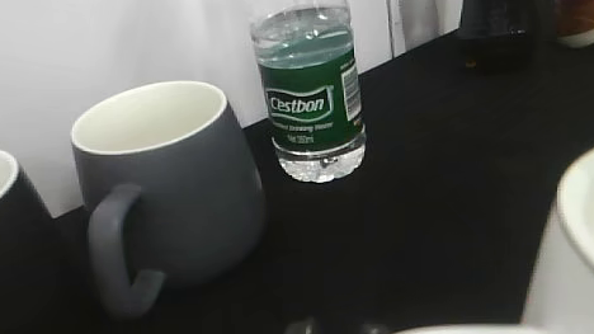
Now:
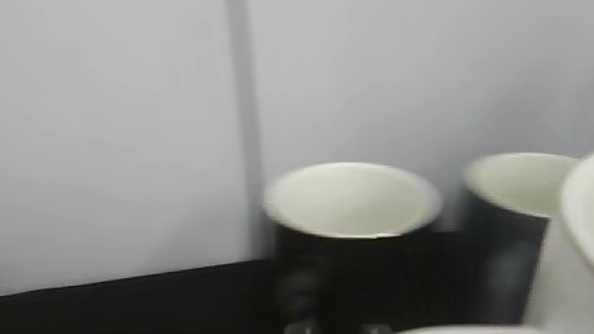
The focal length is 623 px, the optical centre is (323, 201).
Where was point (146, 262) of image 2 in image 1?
out of view
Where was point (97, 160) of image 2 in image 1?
out of view
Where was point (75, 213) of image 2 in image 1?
out of view
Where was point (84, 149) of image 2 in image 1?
out of view
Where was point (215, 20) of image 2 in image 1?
out of view
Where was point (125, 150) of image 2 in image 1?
out of view
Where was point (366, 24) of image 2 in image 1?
out of view
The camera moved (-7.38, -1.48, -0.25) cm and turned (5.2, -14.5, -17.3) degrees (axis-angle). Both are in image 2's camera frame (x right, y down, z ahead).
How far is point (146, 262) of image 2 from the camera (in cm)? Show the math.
Match in image 1: out of view, so can't triangulate
Depth ≈ 40.6 cm
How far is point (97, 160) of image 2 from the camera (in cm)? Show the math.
Match in image 1: out of view, so can't triangulate
Depth ≈ 37.0 cm
